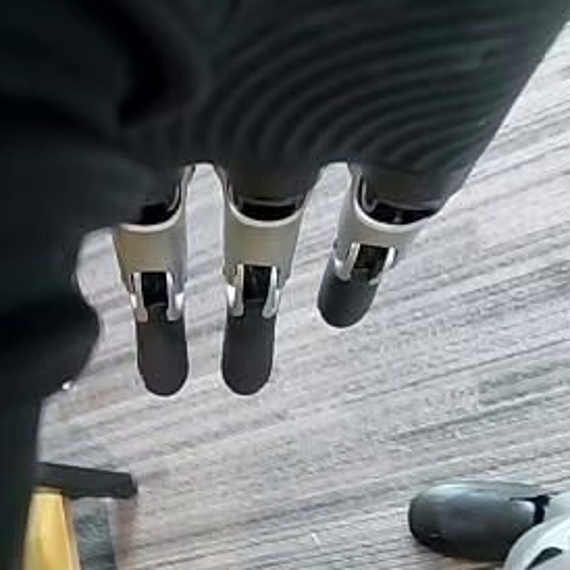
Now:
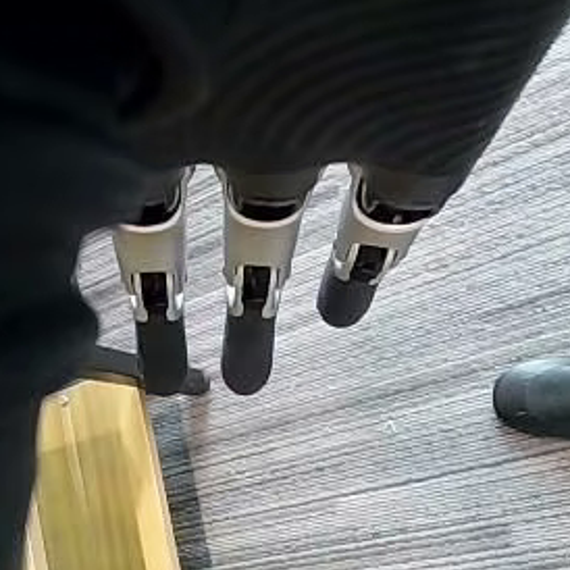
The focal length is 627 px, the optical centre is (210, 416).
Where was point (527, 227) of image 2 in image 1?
[436, 358]
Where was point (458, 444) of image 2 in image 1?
[377, 560]
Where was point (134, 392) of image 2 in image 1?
[58, 500]
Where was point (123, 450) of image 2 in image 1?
[44, 558]
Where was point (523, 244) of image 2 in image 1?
[432, 373]
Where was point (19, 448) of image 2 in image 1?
on the gripper
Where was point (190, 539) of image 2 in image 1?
out of view
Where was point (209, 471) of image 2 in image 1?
out of view
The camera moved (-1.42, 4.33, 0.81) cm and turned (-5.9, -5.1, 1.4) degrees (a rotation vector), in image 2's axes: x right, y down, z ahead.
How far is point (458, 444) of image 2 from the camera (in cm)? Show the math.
In image 1: (377, 560)
Lens distortion: small
Without the rotation = (377, 560) rotated by (5.9, 5.1, -1.4) degrees = (438, 492)
Disparity in y = 492 - 444 = 48 px
Pixels from centre = 492 - 416 = 76 px
Depth = (focal length × move down - pixels from centre × move ahead) / disparity = (627 × 4.33 - 76 × 0.81) / 48 = (2714.91 - 61.56) / 48 = 2653.35 / 48 = 55.3 cm
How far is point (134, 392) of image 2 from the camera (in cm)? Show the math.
In image 1: (58, 500)
Lens distortion: small
Without the rotation = (58, 500) rotated by (5.9, 5.1, -1.4) degrees = (118, 437)
Disparity in y = 437 - 392 = 45 px
Pixels from centre = 437 - 416 = 21 px
Depth = (focal length × move down - pixels from centre × move ahead) / disparity = (627 × 4.33 - 21 × 0.81) / 45 = (2714.91 - 17.01) / 45 = 2697.9 / 45 = 60.0 cm
